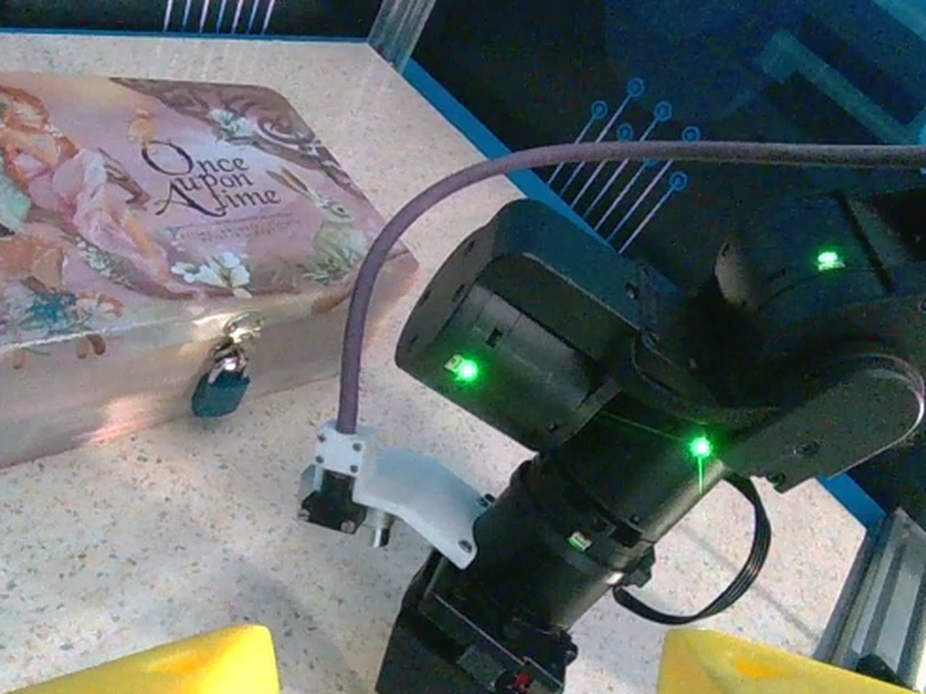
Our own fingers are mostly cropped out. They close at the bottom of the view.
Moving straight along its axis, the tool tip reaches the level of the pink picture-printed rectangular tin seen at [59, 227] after 25.0 cm.
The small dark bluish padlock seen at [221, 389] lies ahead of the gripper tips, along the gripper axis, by 26.0 cm.
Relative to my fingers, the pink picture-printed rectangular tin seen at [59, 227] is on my left.
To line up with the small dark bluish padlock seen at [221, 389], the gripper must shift left.
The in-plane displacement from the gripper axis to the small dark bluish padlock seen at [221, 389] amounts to 12.4 cm left and 9.2 cm down.
